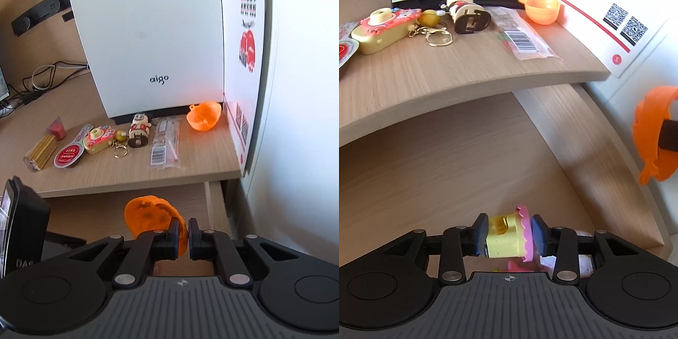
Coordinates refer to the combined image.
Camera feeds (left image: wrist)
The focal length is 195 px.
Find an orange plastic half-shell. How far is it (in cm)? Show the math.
Location: (204, 115)
Edges: (186, 120), (221, 113)
Size in the image = sqrt((221 - 186)^2 + (120 - 113)^2) = 36 px
Physical size: about 5.9 cm
Depth = focal length * physical size / size in the image = 195 * 5.9 / 36 = 32.0 cm
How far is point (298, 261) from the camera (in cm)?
6.0
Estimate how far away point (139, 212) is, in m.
0.130
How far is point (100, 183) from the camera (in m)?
0.264
